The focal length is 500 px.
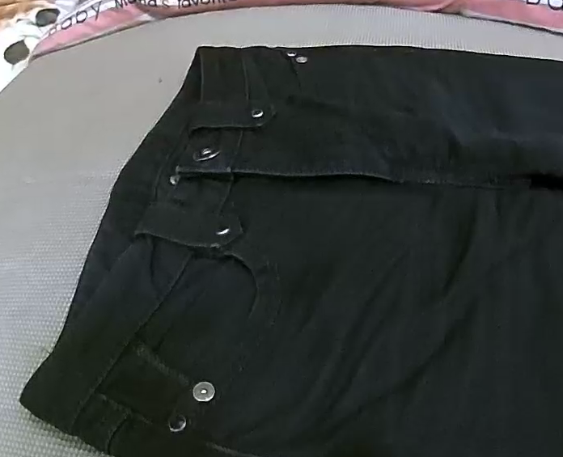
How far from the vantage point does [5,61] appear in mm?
583

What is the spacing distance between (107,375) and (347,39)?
0.377 meters

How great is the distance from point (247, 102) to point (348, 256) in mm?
165

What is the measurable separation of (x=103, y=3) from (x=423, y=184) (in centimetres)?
49.3

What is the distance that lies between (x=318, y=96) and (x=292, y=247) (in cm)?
15.2

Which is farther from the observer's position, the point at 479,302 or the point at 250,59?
the point at 250,59

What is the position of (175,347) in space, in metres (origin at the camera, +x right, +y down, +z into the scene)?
(-0.050, 0.053, 0.221)

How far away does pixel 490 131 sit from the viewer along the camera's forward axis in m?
0.309

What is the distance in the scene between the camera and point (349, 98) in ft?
1.172

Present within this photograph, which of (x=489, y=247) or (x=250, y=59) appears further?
(x=250, y=59)

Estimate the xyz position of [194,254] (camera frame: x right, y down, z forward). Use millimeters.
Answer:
(-46, 13, 259)

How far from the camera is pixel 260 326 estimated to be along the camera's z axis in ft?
0.738

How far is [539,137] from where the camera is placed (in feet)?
0.977

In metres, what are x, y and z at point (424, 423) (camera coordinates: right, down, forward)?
(0.058, 0.078, 0.185)

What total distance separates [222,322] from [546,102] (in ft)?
0.991

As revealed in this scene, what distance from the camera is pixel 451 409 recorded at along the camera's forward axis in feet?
0.615

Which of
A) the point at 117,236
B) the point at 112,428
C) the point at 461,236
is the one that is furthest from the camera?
the point at 117,236

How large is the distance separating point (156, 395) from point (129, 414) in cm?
1.5

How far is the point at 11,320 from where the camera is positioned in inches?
10.46

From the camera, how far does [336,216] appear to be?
10.68 inches

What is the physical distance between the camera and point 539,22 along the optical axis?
451mm

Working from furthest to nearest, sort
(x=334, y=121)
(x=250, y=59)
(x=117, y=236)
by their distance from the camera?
(x=250, y=59), (x=334, y=121), (x=117, y=236)

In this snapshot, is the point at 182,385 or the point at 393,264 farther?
the point at 393,264
